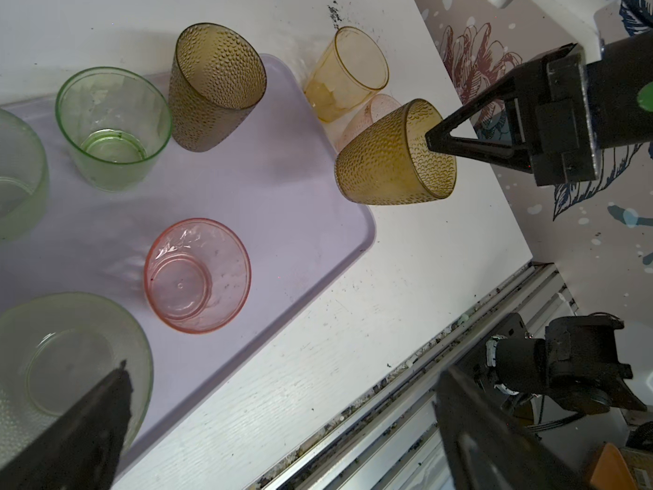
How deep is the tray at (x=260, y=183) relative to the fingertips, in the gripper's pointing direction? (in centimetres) Estimated 26.6 cm.
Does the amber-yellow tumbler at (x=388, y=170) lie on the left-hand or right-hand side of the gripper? For the amber-yellow tumbler at (x=388, y=170), it's right.
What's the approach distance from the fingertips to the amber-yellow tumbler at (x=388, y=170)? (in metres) Close to 0.158 m.
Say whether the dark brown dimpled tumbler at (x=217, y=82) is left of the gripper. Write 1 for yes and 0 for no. 1
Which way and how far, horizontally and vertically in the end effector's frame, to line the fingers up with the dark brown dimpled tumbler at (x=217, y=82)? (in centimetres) Go 6.2 cm to the left and 4.6 cm up.
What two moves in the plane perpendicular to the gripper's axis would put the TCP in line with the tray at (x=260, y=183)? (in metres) Aligning the claw with the tray at (x=260, y=183) in the gripper's frame takes 0.020 m to the left and 0.053 m down.
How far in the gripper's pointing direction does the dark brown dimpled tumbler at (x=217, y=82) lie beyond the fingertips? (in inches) 10.8 in forward.
